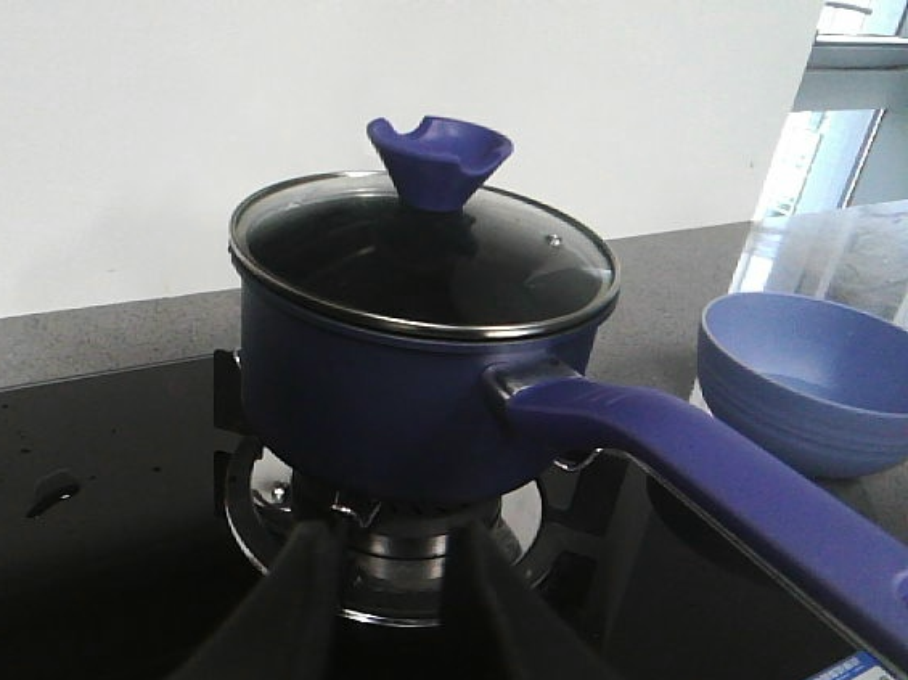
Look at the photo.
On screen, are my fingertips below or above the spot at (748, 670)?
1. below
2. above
2

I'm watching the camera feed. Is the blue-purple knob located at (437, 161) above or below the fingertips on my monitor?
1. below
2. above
2

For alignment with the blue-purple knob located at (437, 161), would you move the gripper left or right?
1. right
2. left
1

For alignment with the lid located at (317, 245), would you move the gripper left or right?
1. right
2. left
2

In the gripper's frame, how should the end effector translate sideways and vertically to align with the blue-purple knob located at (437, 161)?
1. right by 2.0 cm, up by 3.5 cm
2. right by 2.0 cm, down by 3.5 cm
1

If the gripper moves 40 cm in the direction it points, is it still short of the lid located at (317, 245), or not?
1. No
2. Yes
1

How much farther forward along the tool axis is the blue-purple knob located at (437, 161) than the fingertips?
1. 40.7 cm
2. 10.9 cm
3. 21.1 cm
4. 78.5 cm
3

